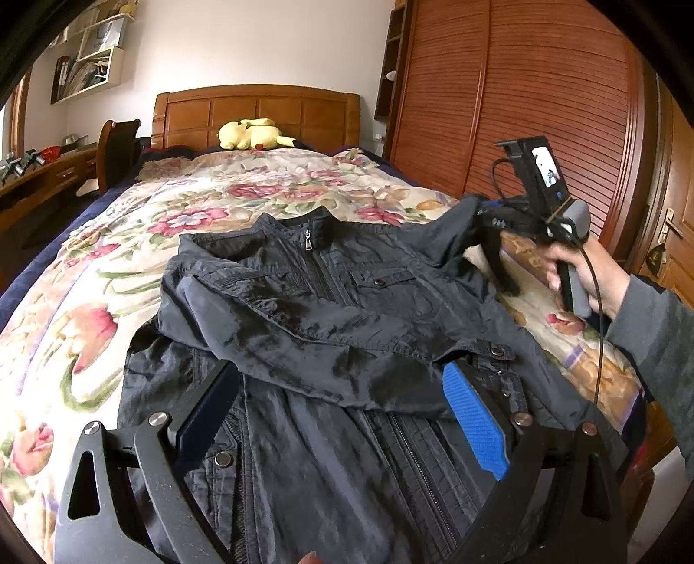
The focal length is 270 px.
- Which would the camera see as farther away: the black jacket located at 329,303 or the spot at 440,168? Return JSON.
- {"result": "spot at 440,168"}
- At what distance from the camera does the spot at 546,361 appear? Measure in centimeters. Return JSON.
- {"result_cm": 28.2}
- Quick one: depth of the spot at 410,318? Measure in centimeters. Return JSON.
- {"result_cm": 36.7}
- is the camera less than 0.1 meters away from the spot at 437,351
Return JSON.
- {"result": false}
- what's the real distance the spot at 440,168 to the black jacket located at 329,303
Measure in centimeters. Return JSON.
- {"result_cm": 110.5}
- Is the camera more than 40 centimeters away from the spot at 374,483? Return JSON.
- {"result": false}
